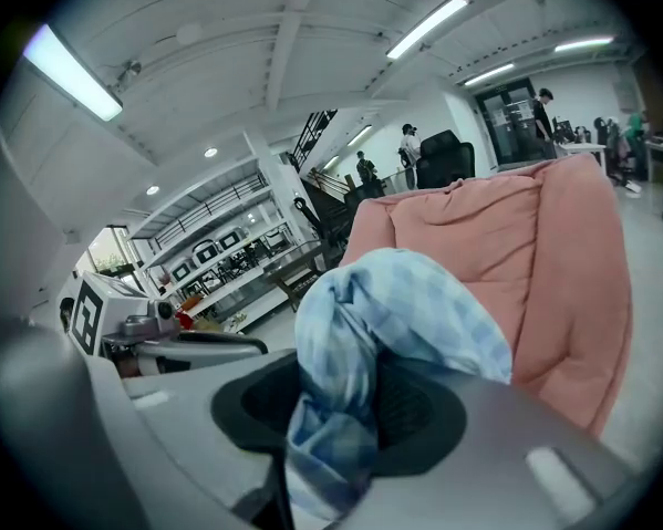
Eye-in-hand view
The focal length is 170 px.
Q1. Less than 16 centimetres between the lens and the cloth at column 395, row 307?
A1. yes

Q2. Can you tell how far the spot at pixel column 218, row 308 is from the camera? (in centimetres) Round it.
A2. About 236 centimetres from the camera.

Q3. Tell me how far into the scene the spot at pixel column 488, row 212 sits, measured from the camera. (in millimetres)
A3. Roughly 248 millimetres.

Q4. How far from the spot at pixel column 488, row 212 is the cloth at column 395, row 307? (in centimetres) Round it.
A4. Straight line: 35 centimetres.

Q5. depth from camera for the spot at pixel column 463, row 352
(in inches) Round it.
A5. Close to 2 inches.

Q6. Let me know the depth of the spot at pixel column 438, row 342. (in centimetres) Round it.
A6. I'd estimate 7 centimetres.

